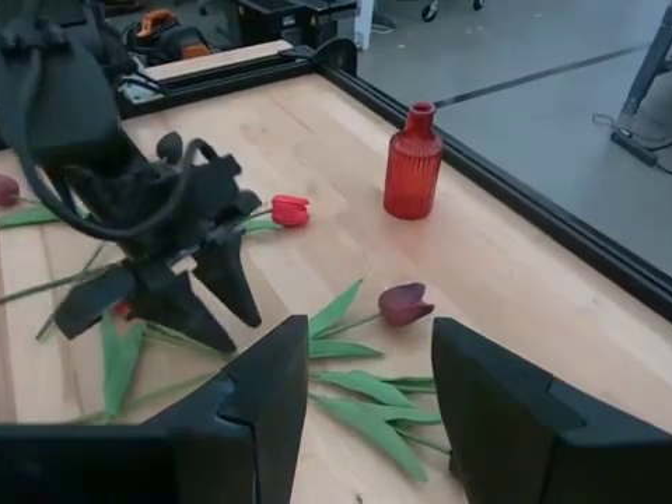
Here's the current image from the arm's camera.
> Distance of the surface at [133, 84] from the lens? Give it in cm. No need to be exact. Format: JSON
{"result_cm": 73}
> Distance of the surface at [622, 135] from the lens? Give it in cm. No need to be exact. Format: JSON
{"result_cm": 228}
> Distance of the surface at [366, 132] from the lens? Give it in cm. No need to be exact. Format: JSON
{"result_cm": 68}
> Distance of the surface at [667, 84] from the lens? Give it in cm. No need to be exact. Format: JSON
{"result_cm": 272}
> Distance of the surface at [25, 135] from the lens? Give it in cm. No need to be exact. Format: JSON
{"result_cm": 24}
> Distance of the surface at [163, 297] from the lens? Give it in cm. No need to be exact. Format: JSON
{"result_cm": 31}
